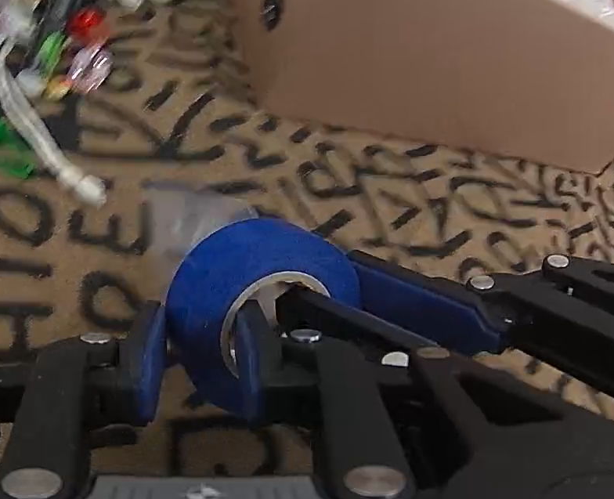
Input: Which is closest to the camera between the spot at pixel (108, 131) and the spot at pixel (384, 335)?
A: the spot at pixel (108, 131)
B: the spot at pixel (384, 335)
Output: B
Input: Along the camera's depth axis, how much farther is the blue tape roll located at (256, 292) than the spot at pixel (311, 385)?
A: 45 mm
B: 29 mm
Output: A
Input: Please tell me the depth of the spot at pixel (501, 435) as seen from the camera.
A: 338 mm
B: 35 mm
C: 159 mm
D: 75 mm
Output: D
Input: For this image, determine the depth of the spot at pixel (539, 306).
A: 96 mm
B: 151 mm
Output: B
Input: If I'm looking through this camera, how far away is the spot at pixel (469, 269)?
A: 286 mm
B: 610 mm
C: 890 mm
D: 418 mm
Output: A
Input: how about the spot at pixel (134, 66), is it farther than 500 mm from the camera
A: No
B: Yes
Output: A
